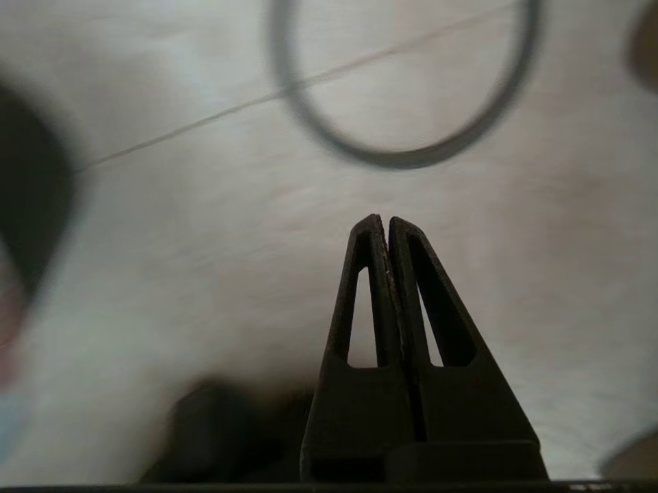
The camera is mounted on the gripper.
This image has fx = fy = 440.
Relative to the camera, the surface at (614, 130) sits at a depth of 49.7 centimetres.
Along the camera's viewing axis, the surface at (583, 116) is 48.0 centimetres out.
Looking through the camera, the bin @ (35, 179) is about 32.6 centimetres away.
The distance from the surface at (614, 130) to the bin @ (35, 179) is 57.9 centimetres.
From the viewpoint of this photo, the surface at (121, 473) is 68.1 centimetres away.
